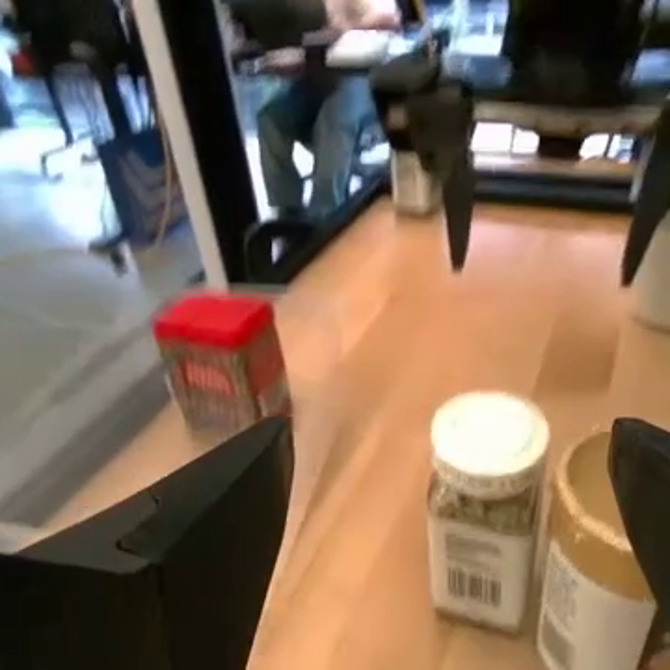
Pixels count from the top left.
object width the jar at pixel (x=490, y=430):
4.1 centimeters
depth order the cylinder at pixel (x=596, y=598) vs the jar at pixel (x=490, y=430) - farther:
the jar
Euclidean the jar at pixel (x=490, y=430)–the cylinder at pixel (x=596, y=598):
6.7 centimeters
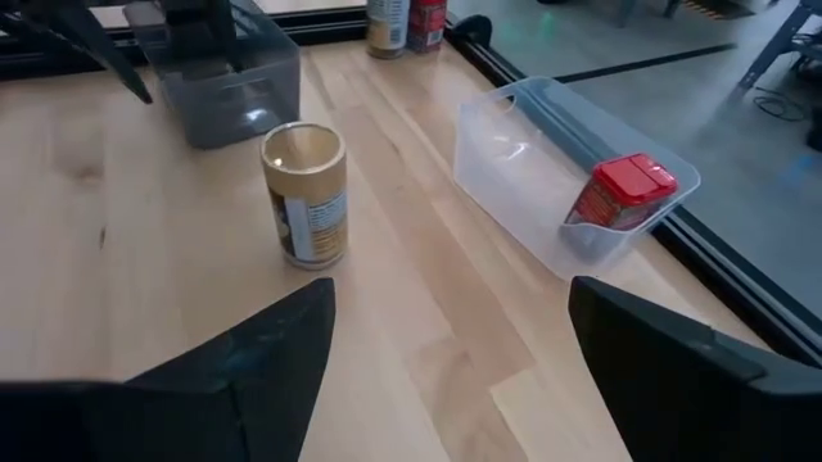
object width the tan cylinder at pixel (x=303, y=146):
5.2 centimeters
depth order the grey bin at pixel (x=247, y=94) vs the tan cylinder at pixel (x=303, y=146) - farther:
the grey bin
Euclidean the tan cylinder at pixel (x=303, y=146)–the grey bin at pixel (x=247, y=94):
16.8 centimeters
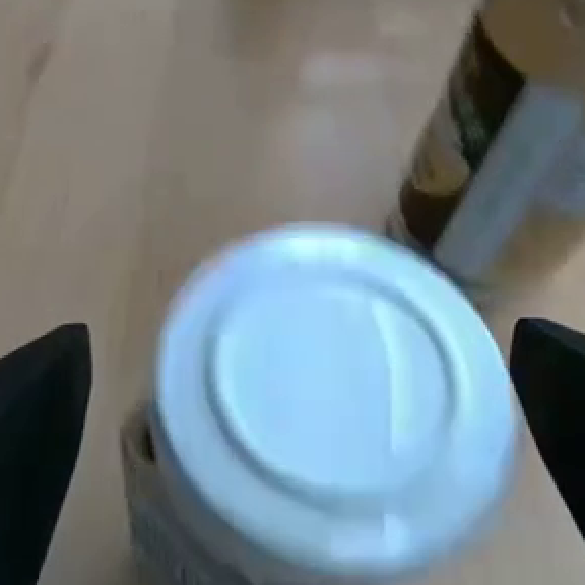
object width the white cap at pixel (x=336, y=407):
4.7 centimeters
